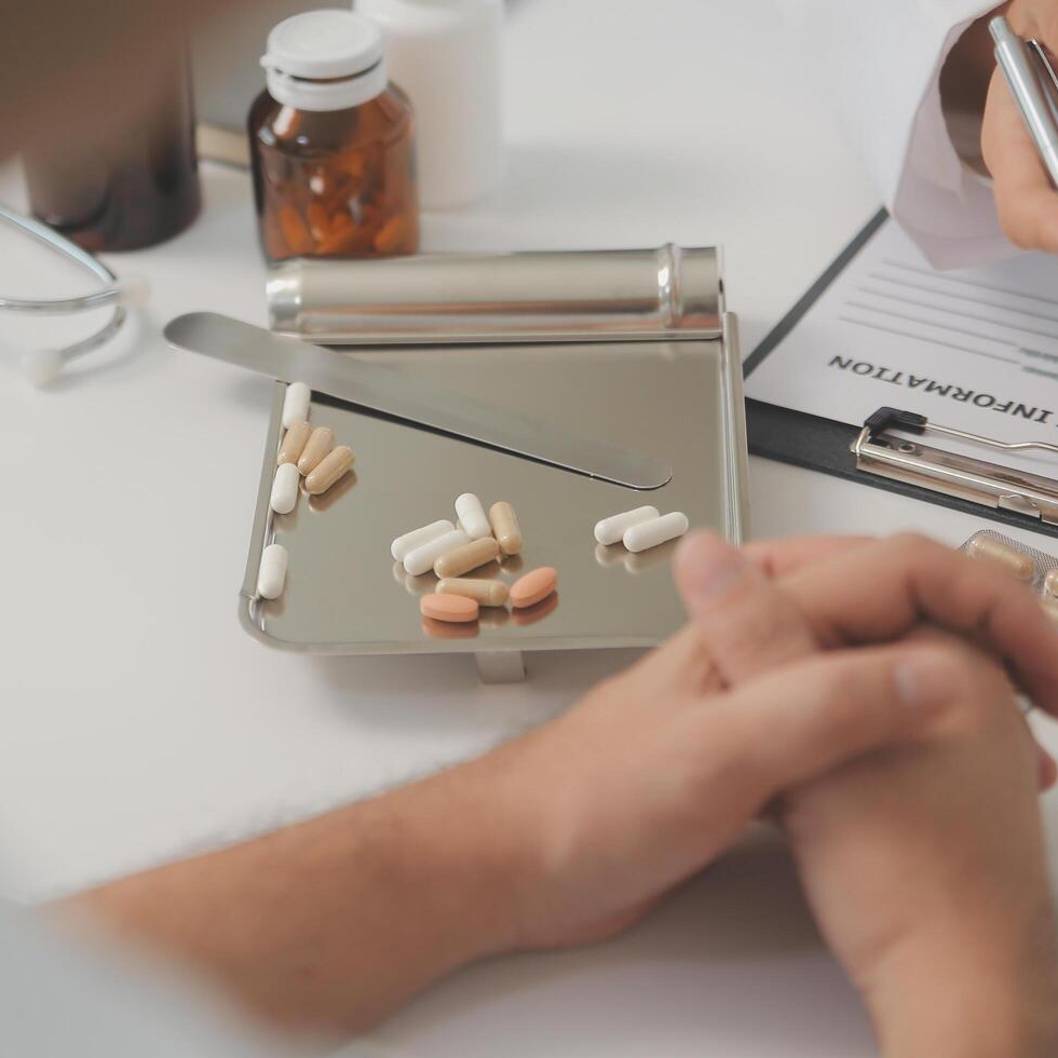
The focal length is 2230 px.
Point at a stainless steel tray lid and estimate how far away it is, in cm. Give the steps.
Pixel: (501, 297)
Edges: (270, 300), (720, 294)
Apparent span = sqrt((720 - 270)^2 + (300 - 294)^2) = 450 px
Physical span: about 14.9 cm
Depth = focal length * physical span / apparent span = 2230 * 14.9 / 450 = 73.8 cm
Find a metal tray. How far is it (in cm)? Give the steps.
Pixel: (541, 496)
Edges: (246, 591), (741, 419)
Apparent span = sqrt((741 - 246)^2 + (591 - 419)^2) = 524 px
Physical span: about 15.9 cm
Depth = focal length * physical span / apparent span = 2230 * 15.9 / 524 = 67.7 cm
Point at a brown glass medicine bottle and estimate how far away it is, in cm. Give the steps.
Pixel: (333, 145)
Edges: (317, 12), (342, 256)
Apparent span = sqrt((342 - 317)^2 + (256 - 12)^2) = 245 px
Physical span: about 8.5 cm
Depth = focal length * physical span / apparent span = 2230 * 8.5 / 245 = 77.4 cm
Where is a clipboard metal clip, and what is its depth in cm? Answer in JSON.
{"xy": [1043, 490], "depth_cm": 68.4}
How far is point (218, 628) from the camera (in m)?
0.66
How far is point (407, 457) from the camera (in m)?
0.69
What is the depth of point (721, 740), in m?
0.54
